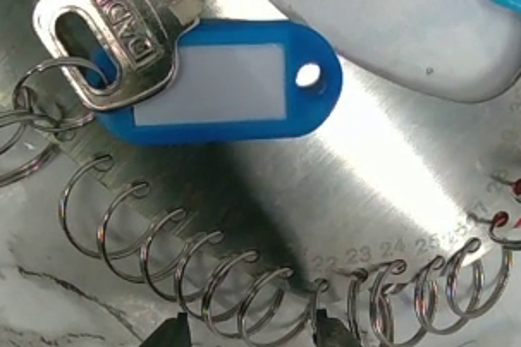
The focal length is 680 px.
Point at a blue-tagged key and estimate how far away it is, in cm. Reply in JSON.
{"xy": [253, 81], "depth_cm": 13.1}
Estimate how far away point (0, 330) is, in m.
0.15
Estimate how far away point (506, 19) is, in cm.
14.7
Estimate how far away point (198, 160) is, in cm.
14.4
